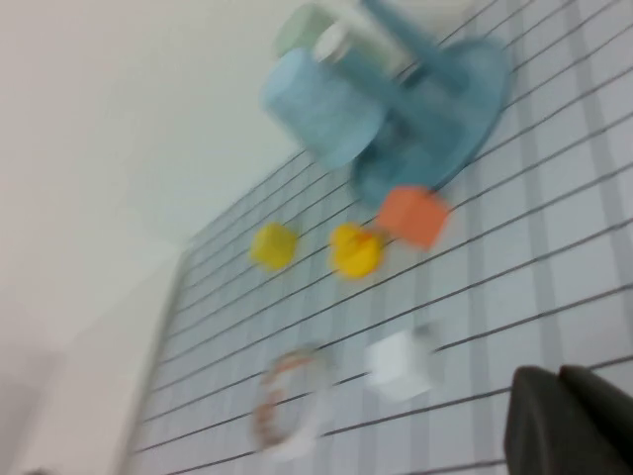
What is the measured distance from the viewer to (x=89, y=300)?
1.25 metres

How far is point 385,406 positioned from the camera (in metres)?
0.42

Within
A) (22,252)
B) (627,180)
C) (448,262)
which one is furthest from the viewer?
(22,252)

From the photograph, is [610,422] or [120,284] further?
[120,284]

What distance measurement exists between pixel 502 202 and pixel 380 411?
0.17m

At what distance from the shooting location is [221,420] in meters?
0.61

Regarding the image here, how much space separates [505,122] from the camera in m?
0.48

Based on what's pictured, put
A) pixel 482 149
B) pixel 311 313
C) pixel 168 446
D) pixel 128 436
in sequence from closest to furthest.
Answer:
pixel 482 149
pixel 311 313
pixel 168 446
pixel 128 436

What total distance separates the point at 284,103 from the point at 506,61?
19.6cm

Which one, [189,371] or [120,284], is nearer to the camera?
[189,371]

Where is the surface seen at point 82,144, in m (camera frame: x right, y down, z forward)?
(-0.332, -0.148, 0.885)

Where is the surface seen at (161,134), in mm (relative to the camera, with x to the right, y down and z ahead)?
(-207, -157, 844)

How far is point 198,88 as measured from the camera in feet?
2.53

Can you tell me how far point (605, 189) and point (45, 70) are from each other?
0.70 metres

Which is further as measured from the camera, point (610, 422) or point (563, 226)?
point (563, 226)

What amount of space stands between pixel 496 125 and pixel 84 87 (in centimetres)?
55.8

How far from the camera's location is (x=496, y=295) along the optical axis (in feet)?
1.28

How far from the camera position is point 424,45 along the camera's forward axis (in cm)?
51.9

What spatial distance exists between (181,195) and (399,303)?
1.843 ft

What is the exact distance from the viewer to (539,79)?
1.541ft

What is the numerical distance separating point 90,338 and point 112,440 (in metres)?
0.46

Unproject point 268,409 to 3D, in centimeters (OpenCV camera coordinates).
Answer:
(-3.5, 14.5, 52.8)

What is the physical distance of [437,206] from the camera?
0.47 metres
